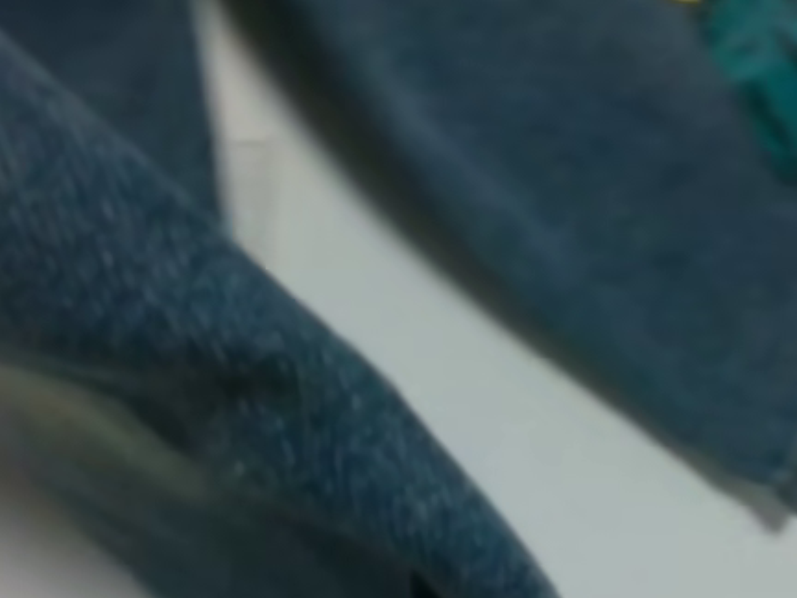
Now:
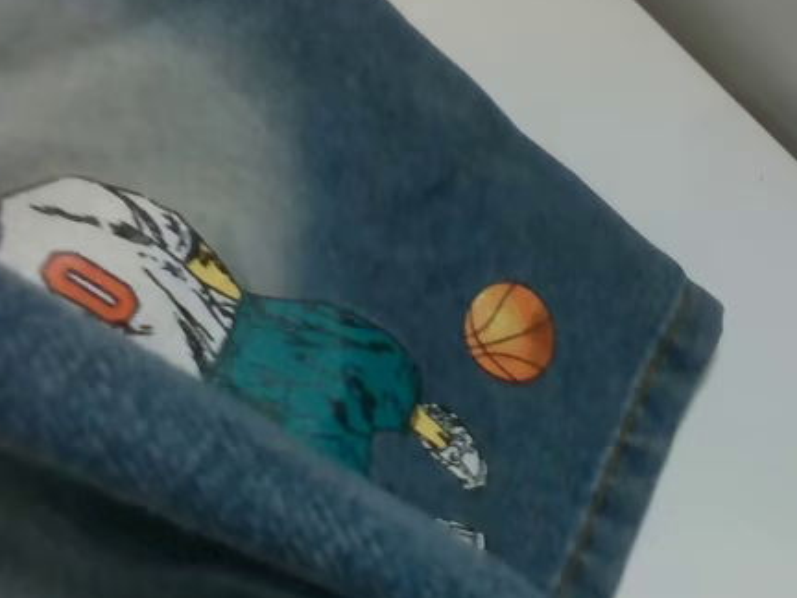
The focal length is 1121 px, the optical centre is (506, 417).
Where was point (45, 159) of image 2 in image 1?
out of view
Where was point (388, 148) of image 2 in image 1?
out of view
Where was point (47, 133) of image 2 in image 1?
out of view
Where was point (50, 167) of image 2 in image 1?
out of view
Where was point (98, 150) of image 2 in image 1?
out of view
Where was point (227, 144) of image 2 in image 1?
out of view
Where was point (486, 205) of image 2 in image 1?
out of view
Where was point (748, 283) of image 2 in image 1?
out of view
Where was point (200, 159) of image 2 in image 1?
out of view
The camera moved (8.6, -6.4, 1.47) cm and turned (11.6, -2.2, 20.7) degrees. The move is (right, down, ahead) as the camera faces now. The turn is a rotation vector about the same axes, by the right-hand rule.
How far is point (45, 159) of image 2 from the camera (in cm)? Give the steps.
Same point in image 1: out of view, so can't triangulate
Estimated depth: about 24.7 cm
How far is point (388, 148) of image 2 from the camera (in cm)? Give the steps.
Same point in image 1: out of view, so can't triangulate
Estimated depth: about 29.3 cm
